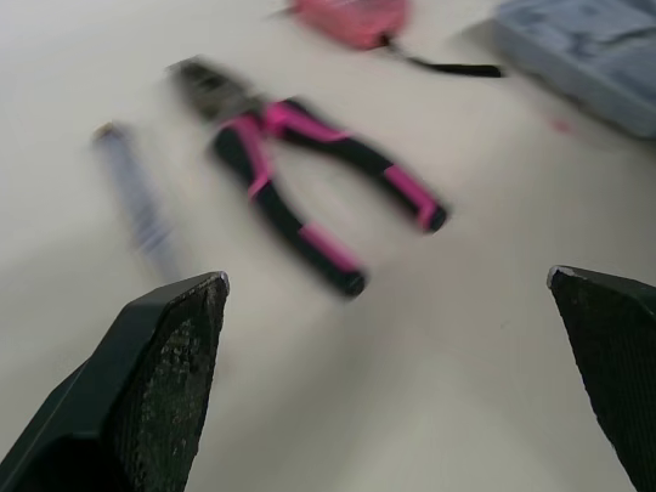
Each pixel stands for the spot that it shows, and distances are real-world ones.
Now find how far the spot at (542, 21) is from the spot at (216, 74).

approx. 189 mm

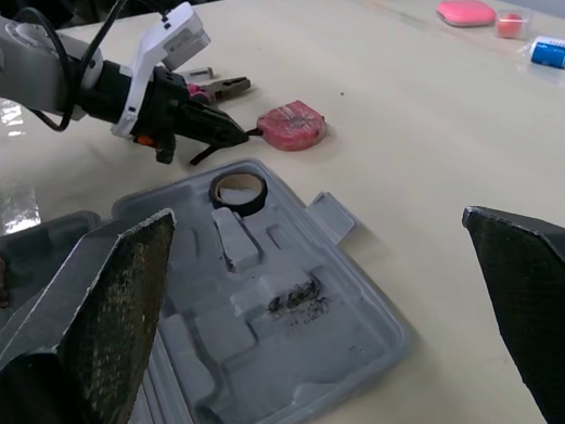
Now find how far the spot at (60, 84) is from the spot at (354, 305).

approx. 261 mm

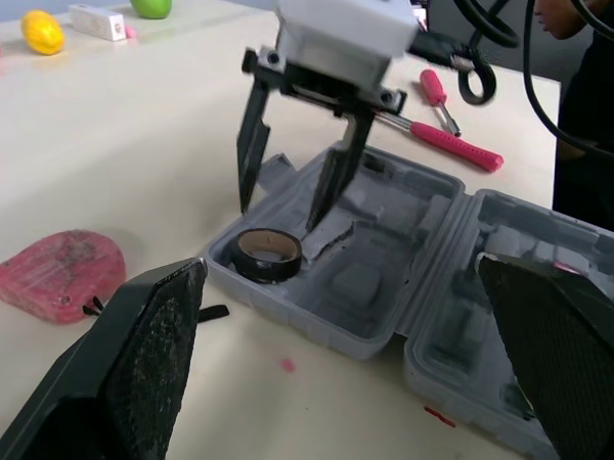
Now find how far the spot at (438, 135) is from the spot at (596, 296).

approx. 370 mm

